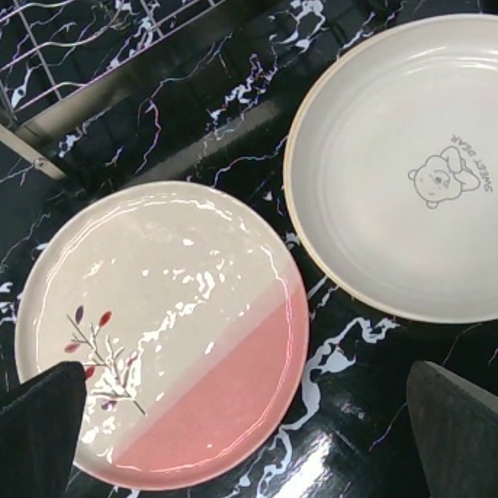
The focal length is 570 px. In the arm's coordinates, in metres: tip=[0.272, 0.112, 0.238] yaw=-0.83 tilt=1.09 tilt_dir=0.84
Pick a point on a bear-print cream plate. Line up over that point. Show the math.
Bear-print cream plate: pixel (459, 154)
Going straight down, the gripper lands at: (315, 404)
Error right in the image ≈ 0.099 m
Error up in the image ≈ 0.155 m
Image right, in the arm's axes = (cos(yaw), sin(yaw)) = (cos(-0.83), sin(-0.83)) = (0.675, -0.738)
Image up, in the arm's axes = (-sin(yaw), cos(yaw)) = (0.738, 0.675)
Move = error right * image right + error up * image up = 0.099 * (0.675, -0.738) + 0.155 * (0.738, 0.675) = (0.181, 0.032) m
Goal = tip + move = (0.272, 0.112) + (0.181, 0.032) = (0.453, 0.144) m
Length of the move = sqrt(0.181^2 + 0.032^2) = 0.184 m
Lined up before moving (within 0.02 m)? 0.184 >= 0.02, so no
